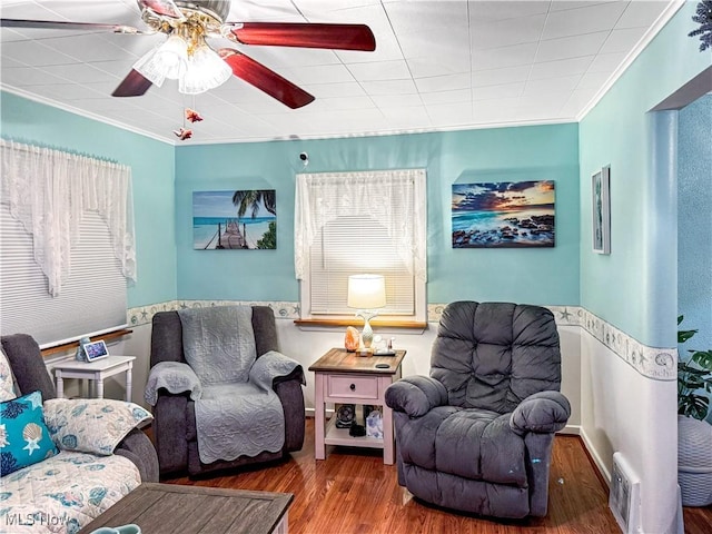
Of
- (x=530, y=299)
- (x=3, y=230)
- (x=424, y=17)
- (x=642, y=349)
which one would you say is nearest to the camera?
(x=424, y=17)

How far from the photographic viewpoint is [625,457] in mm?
2691

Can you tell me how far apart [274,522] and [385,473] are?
1628 millimetres

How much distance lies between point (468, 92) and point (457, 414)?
1.94 m

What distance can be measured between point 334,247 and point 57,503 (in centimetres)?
274

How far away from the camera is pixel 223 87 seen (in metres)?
2.93

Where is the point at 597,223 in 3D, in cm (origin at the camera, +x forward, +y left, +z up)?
(327, -154, 28)

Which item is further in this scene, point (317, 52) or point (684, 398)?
point (684, 398)

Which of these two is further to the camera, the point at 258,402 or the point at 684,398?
the point at 258,402

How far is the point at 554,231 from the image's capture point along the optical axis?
3.91 meters

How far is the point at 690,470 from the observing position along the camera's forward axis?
278 cm

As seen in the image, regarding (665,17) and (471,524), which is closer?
(665,17)

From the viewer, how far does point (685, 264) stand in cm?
307

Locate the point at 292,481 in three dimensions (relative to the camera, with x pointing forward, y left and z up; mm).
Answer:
(3240, 405, -1356)

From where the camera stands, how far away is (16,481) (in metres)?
2.21

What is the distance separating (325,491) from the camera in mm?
3104

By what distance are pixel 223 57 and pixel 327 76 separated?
102cm

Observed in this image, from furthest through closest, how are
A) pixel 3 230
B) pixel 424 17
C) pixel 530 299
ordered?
pixel 530 299 > pixel 3 230 > pixel 424 17

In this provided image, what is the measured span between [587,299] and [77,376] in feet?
11.5

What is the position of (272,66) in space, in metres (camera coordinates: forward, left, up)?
(2.62, 0.43, 1.03)

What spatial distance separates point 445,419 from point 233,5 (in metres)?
2.30

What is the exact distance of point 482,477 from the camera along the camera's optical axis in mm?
2678

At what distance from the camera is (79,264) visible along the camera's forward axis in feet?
11.7
